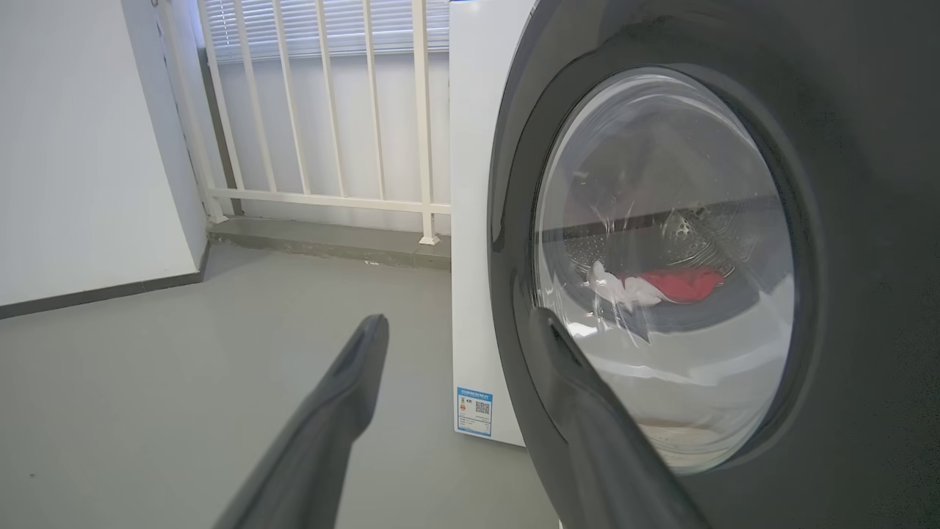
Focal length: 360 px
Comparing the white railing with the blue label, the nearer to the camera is the blue label.
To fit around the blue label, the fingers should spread 6.3 cm.
